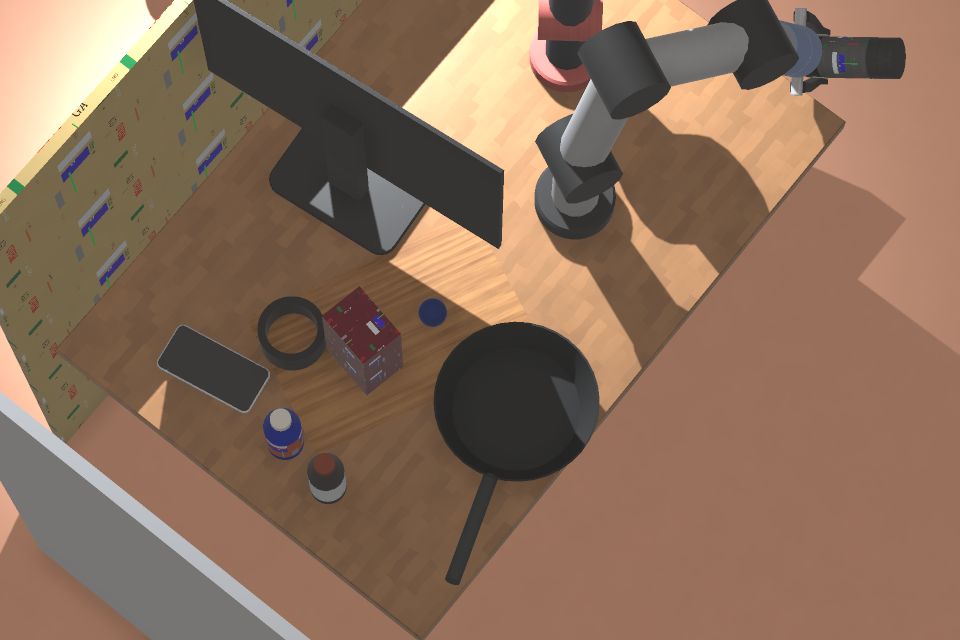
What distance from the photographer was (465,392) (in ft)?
14.739

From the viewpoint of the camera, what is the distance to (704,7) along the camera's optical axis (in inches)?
215.96

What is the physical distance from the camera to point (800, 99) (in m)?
4.636

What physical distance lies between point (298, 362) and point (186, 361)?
168 mm

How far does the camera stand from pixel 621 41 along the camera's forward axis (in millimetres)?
4117

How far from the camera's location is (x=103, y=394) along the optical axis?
17.189ft

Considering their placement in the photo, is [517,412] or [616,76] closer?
[616,76]

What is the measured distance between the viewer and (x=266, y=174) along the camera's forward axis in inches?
180.95

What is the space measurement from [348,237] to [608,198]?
0.389m

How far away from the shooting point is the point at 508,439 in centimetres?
447.1

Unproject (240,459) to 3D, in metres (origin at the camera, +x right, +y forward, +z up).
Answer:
(-0.347, 4.465, -0.202)

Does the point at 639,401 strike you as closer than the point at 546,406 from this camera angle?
No

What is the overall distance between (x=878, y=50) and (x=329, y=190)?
83.3cm

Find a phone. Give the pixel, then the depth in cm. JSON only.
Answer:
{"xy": [213, 369], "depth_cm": 449.7}

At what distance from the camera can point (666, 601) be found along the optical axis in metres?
5.164

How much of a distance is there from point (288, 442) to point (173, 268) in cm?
35.3

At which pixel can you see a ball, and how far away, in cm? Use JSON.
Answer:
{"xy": [432, 312], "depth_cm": 448.9}

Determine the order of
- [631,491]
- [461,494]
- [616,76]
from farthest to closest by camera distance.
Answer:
1. [631,491]
2. [461,494]
3. [616,76]

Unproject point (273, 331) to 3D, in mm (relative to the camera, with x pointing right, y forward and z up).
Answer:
(-303, 4523, -17)
